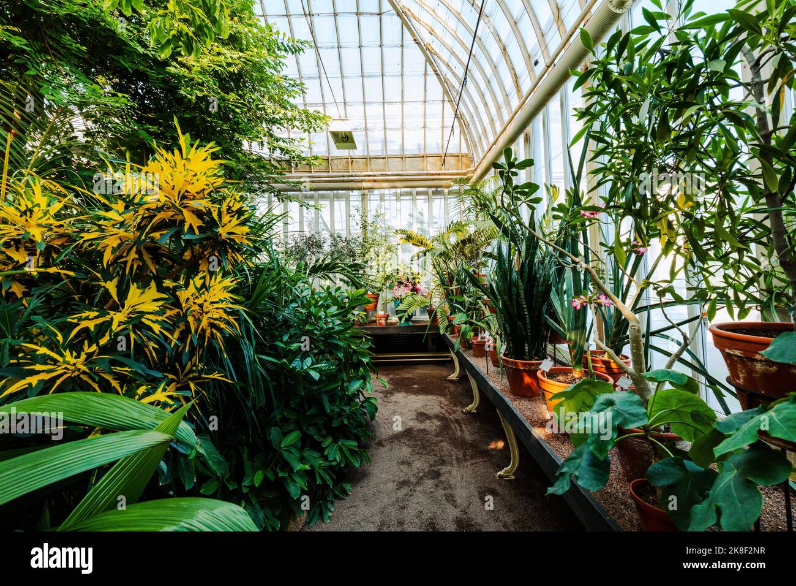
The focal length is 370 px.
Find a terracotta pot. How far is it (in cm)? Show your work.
Location: (557, 386)
Opposite edges: (542, 389), (607, 374)
Apparent size = √((607 − 542)² + (389 − 374)²) = 67 px
Real size ≈ 30.1 cm
Depth = focal length × real size / apparent size = 370 × 30.1 / 67 = 166.2 cm
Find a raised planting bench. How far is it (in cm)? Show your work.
Location: (526, 436)
Opposite edges: (445, 336), (607, 530)
Apparent size = √((607 − 445)² + (530 − 336)²) = 253 px
Real size ≈ 117.0 cm
Depth = focal length × real size / apparent size = 370 × 117.0 / 253 = 171.1 cm
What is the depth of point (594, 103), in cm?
109.7
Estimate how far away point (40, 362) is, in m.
1.094
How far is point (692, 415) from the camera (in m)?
0.933
